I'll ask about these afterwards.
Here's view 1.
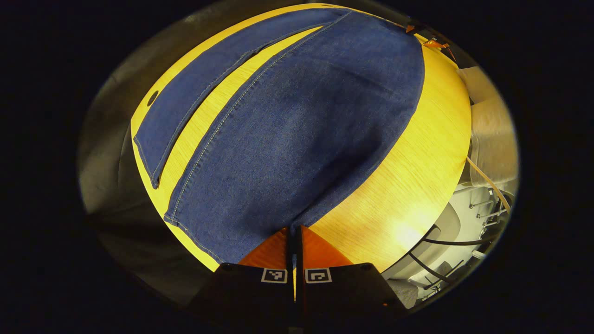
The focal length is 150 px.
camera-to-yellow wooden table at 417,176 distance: 12.1 cm
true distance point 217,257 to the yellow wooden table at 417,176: 26.6 cm
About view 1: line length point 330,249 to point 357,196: 6.2 cm
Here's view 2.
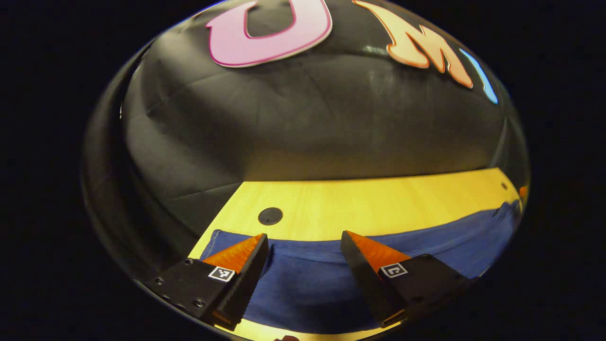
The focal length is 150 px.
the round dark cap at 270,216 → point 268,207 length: 3.6 cm
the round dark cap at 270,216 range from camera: 32.5 cm
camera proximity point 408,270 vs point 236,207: point 408,270
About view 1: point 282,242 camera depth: 10.3 cm
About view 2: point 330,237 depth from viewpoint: 25.1 cm
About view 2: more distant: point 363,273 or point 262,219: point 262,219
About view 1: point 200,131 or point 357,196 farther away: point 200,131
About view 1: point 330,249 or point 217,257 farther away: point 217,257
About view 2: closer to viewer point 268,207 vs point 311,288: point 311,288
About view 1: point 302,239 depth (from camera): 10.8 cm
